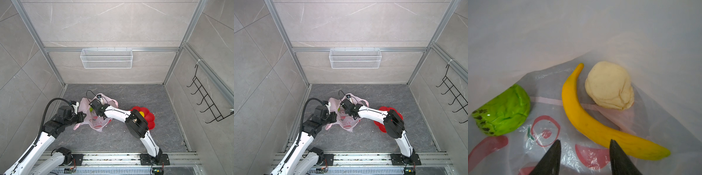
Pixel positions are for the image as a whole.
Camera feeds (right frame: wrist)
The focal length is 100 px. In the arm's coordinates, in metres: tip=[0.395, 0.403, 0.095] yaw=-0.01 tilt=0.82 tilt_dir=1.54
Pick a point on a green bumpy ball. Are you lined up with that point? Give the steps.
Green bumpy ball: pixel (504, 112)
Where the gripper would land if it went straight down: (583, 135)
Gap right in the picture ≈ -0.117 m
Gap up in the picture ≈ 0.034 m
Picture right, in the arm's axes = (cos(yaw), sin(yaw)) = (cos(-0.01), sin(-0.01)) = (1.000, -0.010)
Picture up, in the arm's axes = (-sin(yaw), cos(yaw)) = (0.010, 1.000)
Move = gap right * picture right + gap up * picture up = -0.117 * (1.000, -0.010) + 0.034 * (0.010, 1.000) = (-0.117, 0.035) m
Target = tip + move = (0.395, 0.403) + (-0.117, 0.035) = (0.278, 0.438) m
Distance to move = sqrt((-0.117)^2 + 0.035^2) = 0.122 m
Lined up (within 0.02 m)? 0.122 >= 0.02, so no
